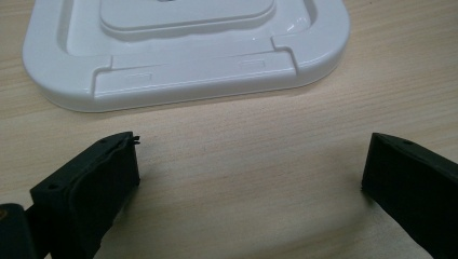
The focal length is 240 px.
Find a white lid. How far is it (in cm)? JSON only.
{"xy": [184, 49], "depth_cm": 12.1}
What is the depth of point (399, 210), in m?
0.074
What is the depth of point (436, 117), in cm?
11.2
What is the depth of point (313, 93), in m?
0.119
